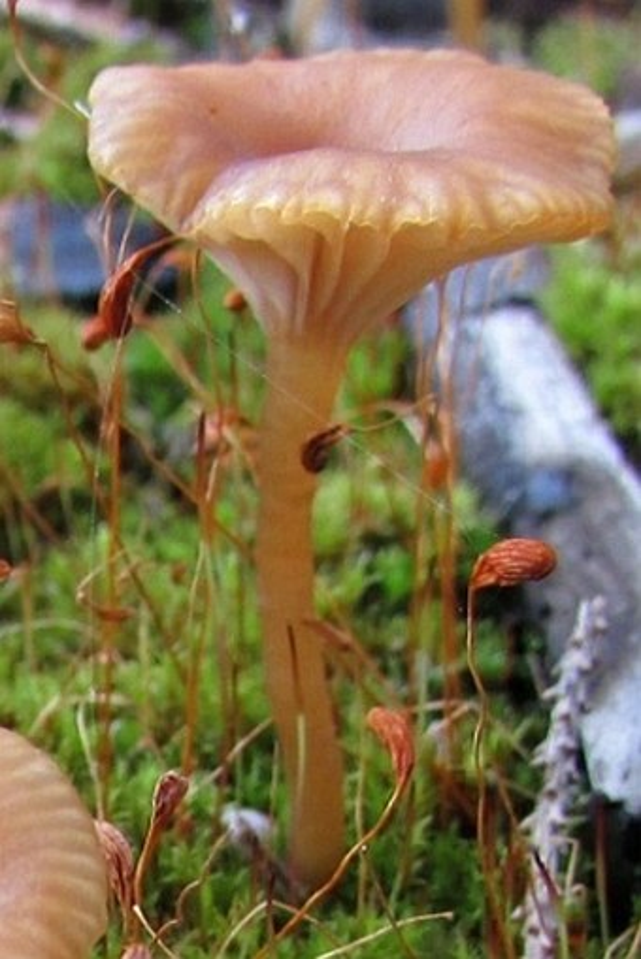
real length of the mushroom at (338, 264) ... 0.025 m.
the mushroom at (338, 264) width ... 0.015 m.
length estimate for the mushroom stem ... 0.018 m.
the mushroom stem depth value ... 0.074 m.
